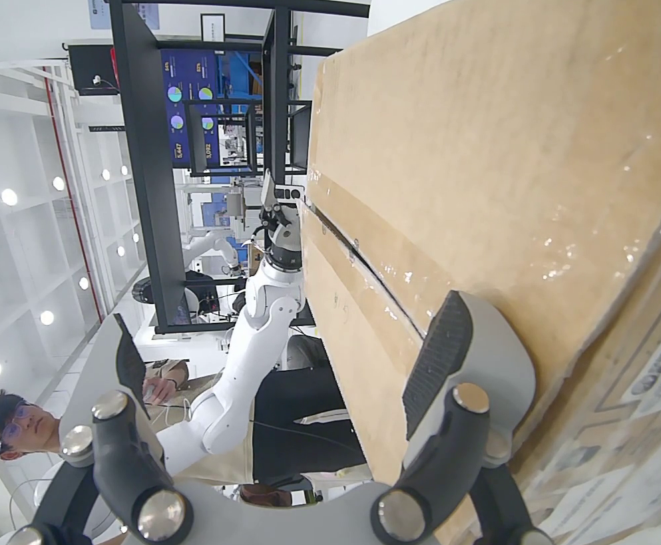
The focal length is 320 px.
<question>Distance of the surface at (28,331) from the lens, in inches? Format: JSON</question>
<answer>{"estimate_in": 150.2}</answer>
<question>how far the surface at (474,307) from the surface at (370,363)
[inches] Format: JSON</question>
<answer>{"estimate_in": 4.4}</answer>
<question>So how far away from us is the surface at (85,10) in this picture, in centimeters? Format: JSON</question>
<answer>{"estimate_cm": 261.0}</answer>
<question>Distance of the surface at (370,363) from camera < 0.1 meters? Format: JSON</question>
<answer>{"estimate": false}</answer>
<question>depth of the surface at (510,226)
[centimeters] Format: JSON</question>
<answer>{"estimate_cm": 9.4}</answer>
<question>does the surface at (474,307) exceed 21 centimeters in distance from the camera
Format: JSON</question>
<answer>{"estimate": false}</answer>
